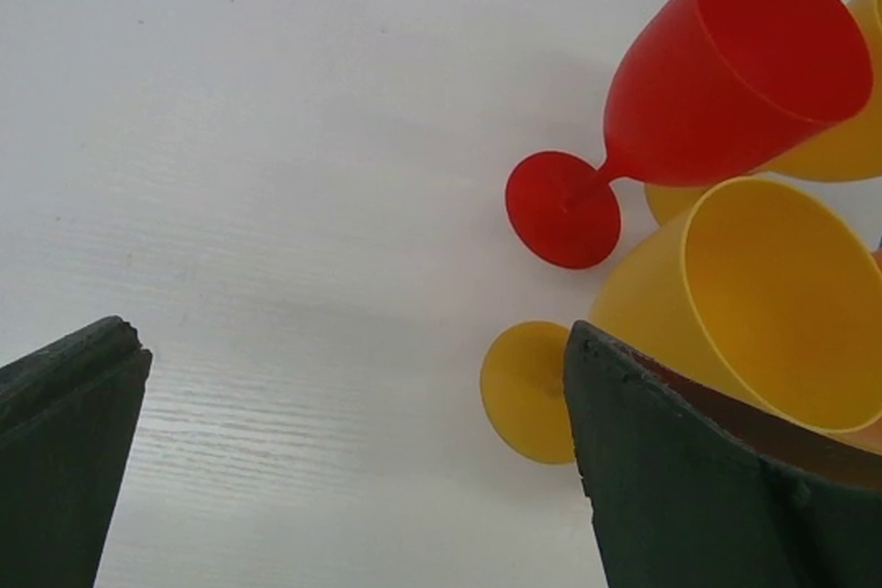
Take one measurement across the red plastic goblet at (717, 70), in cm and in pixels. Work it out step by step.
Real span: about 18.2 cm
Endpoints: (507, 193), (840, 0)
Span in the image = sqrt((840 - 507)^2 + (193 - 0)^2) = 385 px
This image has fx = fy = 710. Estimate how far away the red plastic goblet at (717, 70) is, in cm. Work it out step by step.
Distance from the camera = focal length * real span / span in the image = 710 * 18.2 / 385 = 33.6 cm
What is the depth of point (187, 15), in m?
0.40
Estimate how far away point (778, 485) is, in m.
0.07
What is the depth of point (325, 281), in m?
0.36
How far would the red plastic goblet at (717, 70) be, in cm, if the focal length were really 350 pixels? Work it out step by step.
Distance from the camera = focal length * real span / span in the image = 350 * 18.2 / 385 = 16.5 cm
